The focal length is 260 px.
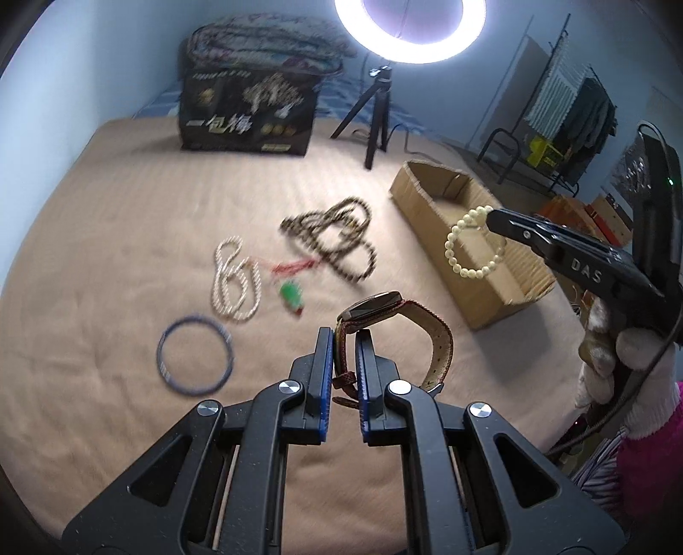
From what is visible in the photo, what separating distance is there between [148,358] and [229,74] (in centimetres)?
40.4

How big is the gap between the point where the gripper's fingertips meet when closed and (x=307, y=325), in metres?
0.110

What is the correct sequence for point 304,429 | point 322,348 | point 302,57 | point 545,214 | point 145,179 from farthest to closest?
point 545,214, point 302,57, point 145,179, point 322,348, point 304,429

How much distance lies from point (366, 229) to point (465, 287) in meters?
0.145

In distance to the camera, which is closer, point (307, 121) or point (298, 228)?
point (298, 228)

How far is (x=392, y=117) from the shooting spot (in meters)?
0.828

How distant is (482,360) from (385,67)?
0.489m

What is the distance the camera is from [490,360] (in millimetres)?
260

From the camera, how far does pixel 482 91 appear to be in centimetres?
153.1

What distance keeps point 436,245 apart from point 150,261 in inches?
13.07

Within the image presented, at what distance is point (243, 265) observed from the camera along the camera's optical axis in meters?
0.255

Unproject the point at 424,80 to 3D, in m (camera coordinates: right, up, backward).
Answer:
(0.580, 1.343, -1.451)

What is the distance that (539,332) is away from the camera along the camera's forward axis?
1.021 ft

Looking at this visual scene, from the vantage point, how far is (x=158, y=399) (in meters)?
0.153

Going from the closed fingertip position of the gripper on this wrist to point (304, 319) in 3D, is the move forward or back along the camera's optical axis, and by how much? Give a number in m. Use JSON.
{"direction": "forward", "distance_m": 0.107}

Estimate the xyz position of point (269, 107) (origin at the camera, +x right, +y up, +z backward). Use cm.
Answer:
(-11.8, 26.4, -35.8)

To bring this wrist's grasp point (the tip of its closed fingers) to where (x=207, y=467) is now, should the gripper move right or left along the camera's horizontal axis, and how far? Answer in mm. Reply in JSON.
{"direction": "left", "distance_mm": 32}

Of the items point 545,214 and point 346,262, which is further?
point 545,214

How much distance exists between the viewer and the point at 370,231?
0.340m

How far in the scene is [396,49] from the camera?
1.084 feet

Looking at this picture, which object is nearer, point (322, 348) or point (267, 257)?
point (322, 348)

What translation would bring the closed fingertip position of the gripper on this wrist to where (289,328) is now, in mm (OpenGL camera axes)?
(-47, -18, -97)

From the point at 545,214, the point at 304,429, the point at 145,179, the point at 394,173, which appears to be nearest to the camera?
the point at 304,429

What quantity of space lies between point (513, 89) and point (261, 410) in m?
2.614

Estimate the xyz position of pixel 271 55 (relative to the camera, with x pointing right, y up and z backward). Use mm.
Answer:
(-298, 904, -807)

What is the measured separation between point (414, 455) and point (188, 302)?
0.229m

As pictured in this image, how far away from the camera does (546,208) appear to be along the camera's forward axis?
135.4cm
